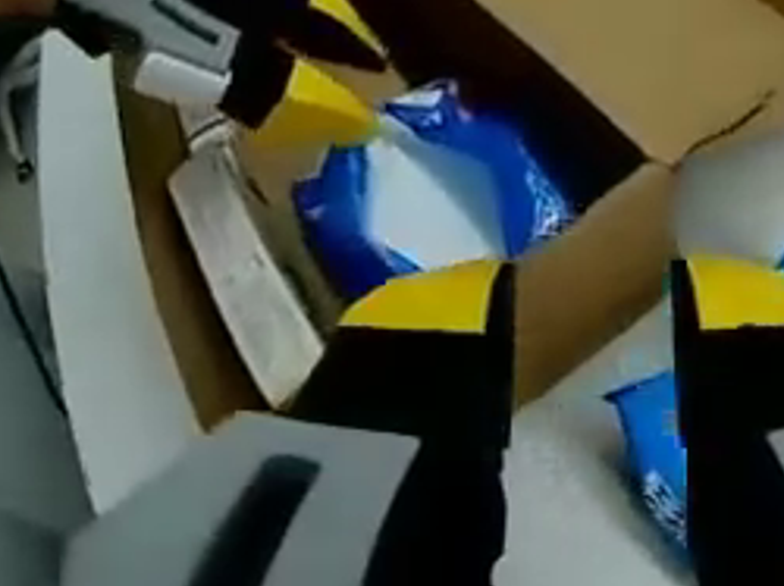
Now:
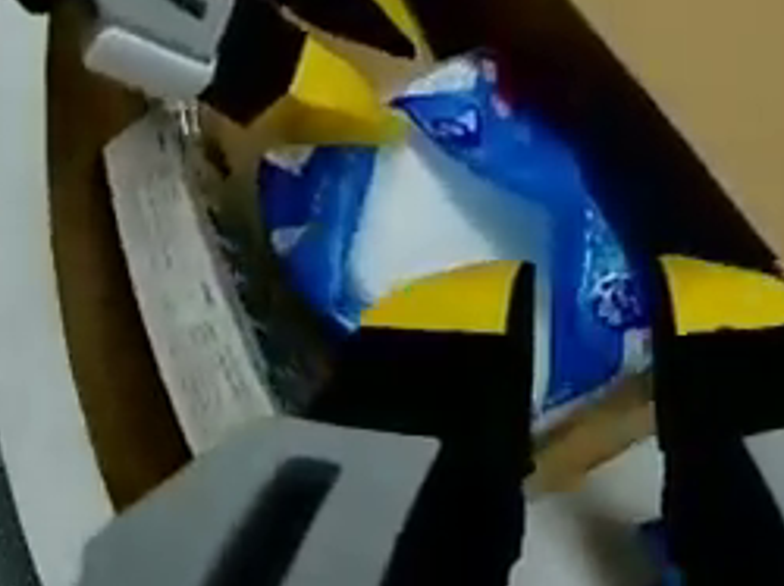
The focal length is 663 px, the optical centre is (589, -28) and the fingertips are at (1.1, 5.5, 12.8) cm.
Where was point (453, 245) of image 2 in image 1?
[435, 214]
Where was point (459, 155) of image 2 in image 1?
[431, 139]
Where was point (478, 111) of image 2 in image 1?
[443, 111]
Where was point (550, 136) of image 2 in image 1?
[501, 124]
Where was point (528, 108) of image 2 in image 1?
[485, 112]
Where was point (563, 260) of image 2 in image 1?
[516, 208]
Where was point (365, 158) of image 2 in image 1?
[361, 150]
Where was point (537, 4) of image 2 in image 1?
[480, 28]
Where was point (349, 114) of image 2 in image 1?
[337, 110]
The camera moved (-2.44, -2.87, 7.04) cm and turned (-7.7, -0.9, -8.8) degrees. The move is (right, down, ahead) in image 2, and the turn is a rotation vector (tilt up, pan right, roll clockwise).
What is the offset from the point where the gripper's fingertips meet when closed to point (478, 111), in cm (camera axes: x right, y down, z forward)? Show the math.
Match in image 1: (443, 111)
Lens distortion: small
Corrected for the turn = (443, 111) rotated by (7.7, 0.9, 8.8) degrees = (444, -3)
Disparity in y = -3 - 111 = -114 px
Pixels from centre = -3 - (-28) = 25 px
Depth = (focal length · move down - pixels from centre · move ahead) / disparity = (663 · (-2.87) - 25 · 7.04) / (-114) = (-1902.81 - 176) / (-114) = -2078.81 / (-114) = 18.2 cm
Right of the camera = (x - centre x) · depth / focal length = (478 - 589) · 18.2 / 663 = -3.0 cm
Down from the camera = (y - centre y) · depth / focal length = (111 - (-28)) · 18.2 / 663 = 3.8 cm
From the fingertips = (right, down, depth) - fingertips = (-3.0, 3.8, 18.2) - (1.1, 5.5, 12.8) = (-4.1, -1.7, 5.4) cm
Between the fingers? no
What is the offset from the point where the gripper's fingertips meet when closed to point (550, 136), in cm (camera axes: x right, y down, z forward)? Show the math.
Match in image 1: (501, 124)
Lens distortion: small
Corrected for the turn = (501, 124) rotated by (7.7, 0.9, 8.8) degrees = (498, 19)
Disparity in y = 19 - 136 = -117 px
Pixels from centre = 19 - (-28) = 47 px
Depth = (focal length · move down - pixels from centre · move ahead) / disparity = (663 · (-2.87) - 47 · 7.04) / (-117) = (-1902.81 - 330.88) / (-117) = -2233.69 / (-117) = 19.1 cm
Right of the camera = (x - centre x) · depth / focal length = (550 - 589) · 19.1 / 663 = -1.1 cm
Down from the camera = (y - centre y) · depth / focal length = (136 - (-28)) · 19.1 / 663 = 4.7 cm
From the fingertips = (right, down, depth) - fingertips = (-1.1, 4.7, 19.1) - (1.1, 5.5, 12.8) = (-2.2, -0.8, 6.3) cm
Between the fingers? no
